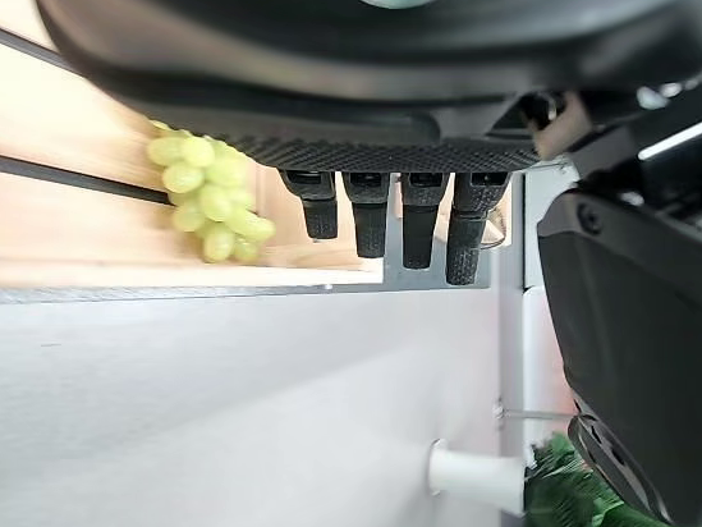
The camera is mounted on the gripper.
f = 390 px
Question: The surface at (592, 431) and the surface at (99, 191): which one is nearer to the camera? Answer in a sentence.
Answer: The closer one is the surface at (592, 431).

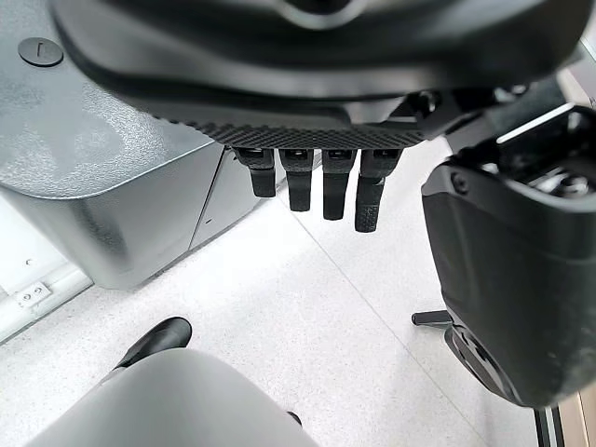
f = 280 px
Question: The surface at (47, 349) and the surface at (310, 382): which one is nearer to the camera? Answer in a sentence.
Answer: The closer one is the surface at (47, 349).

